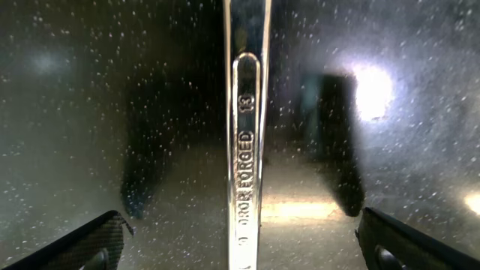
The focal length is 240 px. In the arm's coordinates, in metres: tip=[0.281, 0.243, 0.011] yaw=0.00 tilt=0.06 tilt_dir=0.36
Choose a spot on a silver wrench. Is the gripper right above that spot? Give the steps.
Silver wrench: at (244, 150)
Where the gripper would land: (235, 220)
Error right in the picture ≈ 0.004 m
Error up in the picture ≈ 0.032 m
Picture right, in the arm's axes = (cos(yaw), sin(yaw)) = (cos(0.00), sin(0.00)) = (1.000, 0.000)
Picture up, in the arm's axes = (-sin(yaw), cos(yaw)) = (0.000, 1.000)
Move = error right × picture right + error up × picture up = 0.004 × (1.000, 0.000) + 0.032 × (0.000, 1.000) = (0.004, 0.032) m
Target = tip + move = (0.281, 0.243) + (0.004, 0.032) = (0.285, 0.275) m
Length of the move = √(0.004² + 0.032²) = 0.032 m
Lined up (within 0.02 m)? 0.032 ≥ 0.02, so no
